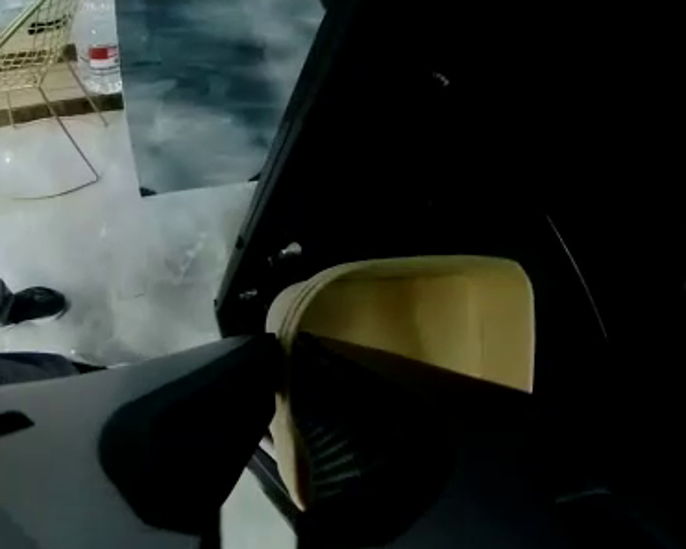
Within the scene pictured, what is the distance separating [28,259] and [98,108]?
0.762 meters

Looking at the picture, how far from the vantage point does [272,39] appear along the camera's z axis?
21.02 inches

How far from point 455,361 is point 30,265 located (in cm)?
116.2

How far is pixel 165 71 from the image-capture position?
46.8 centimetres

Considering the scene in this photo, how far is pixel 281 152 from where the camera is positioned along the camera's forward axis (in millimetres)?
247

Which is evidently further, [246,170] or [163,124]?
[246,170]

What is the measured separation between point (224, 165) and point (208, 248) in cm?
32.4

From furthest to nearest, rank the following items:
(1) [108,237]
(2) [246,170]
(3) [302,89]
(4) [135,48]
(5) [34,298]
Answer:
(2) [246,170] → (1) [108,237] → (5) [34,298] → (4) [135,48] → (3) [302,89]

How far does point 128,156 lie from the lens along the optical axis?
0.866 meters

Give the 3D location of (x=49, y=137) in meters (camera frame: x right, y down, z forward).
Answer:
(-1.234, -0.514, 0.687)

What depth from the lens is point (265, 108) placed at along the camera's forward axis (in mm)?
756

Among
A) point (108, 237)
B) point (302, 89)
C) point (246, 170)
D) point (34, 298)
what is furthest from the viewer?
point (246, 170)

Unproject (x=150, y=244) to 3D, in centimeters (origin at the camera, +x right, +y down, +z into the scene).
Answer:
(-66.4, -7.8, 83.3)

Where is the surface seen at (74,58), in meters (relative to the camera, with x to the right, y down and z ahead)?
(-1.236, -0.956, 0.672)

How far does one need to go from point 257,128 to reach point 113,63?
0.718m

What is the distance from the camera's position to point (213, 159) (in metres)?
0.869

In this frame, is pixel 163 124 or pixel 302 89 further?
pixel 163 124

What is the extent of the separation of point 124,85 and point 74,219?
575 mm

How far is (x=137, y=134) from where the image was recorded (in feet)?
1.958

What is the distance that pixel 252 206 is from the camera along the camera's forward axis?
0.354m

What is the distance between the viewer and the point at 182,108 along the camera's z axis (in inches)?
23.52

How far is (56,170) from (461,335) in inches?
52.95

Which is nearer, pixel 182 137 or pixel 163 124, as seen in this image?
pixel 163 124
